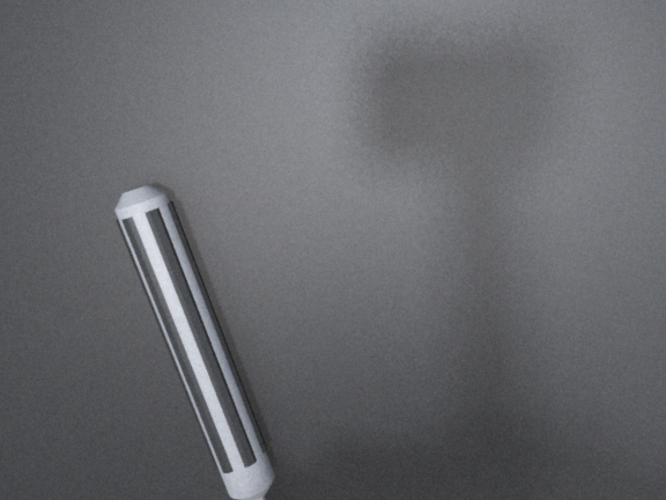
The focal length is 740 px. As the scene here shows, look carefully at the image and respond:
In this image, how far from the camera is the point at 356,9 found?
0.153m

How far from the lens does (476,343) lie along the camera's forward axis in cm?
16.8

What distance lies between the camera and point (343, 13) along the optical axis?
0.153m

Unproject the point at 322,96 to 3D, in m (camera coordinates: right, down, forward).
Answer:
(-0.002, -0.033, 0.158)

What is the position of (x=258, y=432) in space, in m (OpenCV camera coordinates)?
(-0.017, 0.042, 0.172)

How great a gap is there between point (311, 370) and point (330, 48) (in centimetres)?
7.3

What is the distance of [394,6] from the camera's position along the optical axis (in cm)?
15.2

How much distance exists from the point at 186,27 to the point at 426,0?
0.165 ft

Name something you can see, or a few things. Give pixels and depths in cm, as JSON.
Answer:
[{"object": "screwdriver", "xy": [195, 344], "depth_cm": 16.3}]

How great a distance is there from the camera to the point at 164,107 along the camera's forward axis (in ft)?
0.531

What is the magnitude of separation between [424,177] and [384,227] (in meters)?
0.014

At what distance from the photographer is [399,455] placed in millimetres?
177

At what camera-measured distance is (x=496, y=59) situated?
0.153 m

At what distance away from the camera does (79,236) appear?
171 mm
